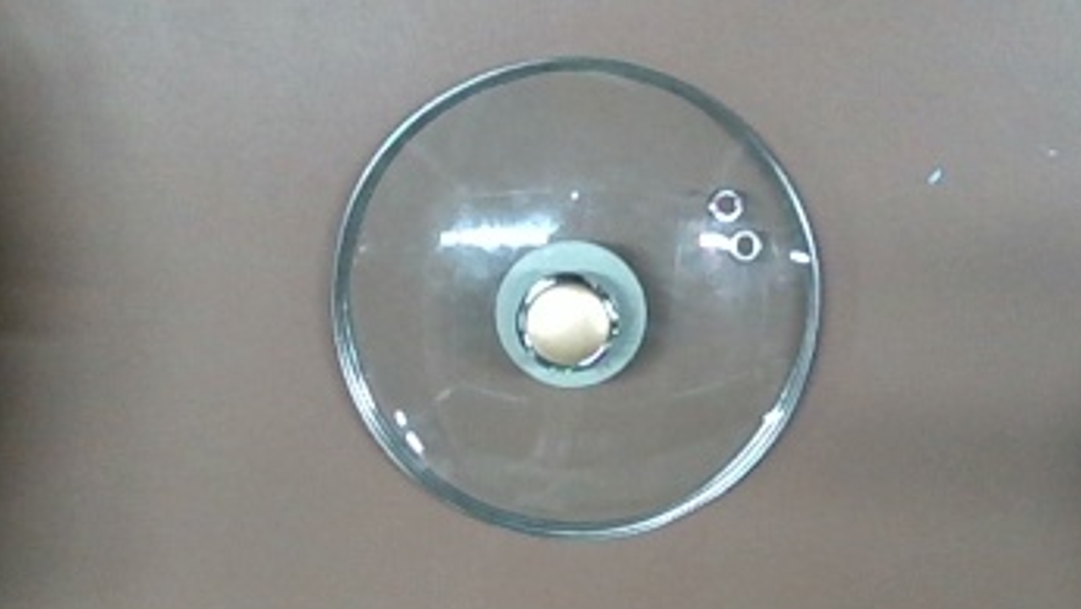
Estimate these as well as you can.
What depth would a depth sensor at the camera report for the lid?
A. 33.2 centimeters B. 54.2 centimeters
B.
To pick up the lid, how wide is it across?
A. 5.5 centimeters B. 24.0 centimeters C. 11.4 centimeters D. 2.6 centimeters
B.
